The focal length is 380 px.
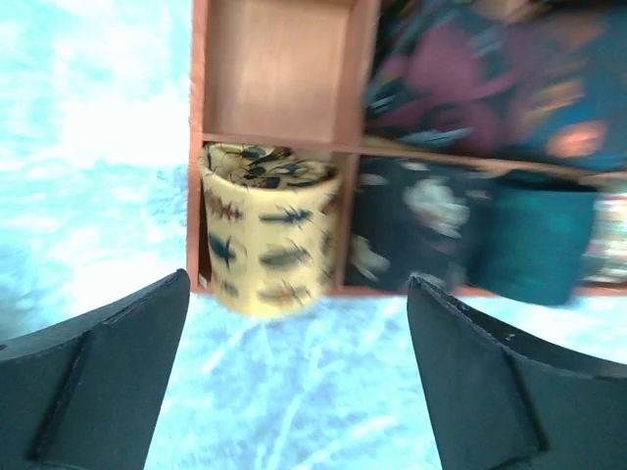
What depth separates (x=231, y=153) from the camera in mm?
213

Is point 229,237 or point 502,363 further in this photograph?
point 229,237

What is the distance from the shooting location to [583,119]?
0.20 m

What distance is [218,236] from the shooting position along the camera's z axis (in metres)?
0.18

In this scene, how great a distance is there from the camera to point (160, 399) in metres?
0.12

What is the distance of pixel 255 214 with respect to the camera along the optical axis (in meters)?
0.17

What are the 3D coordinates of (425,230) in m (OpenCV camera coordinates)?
(0.060, -0.004, 0.203)

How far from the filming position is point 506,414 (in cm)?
7.3

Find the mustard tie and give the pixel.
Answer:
(269,240)

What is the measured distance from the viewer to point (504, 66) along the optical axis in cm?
17.0

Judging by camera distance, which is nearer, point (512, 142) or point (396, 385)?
point (512, 142)

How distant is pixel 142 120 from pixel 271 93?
8.1 cm

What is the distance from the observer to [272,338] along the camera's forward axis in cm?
28.8

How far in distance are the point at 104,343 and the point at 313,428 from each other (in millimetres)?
268

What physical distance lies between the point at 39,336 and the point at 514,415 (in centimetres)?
10.0

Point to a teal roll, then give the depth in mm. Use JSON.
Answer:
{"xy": [534, 246], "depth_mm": 229}

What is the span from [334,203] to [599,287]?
0.22 meters

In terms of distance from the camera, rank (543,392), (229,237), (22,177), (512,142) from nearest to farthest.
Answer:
1. (543,392)
2. (229,237)
3. (512,142)
4. (22,177)

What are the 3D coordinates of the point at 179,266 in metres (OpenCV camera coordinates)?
(-0.090, 0.020, 0.260)
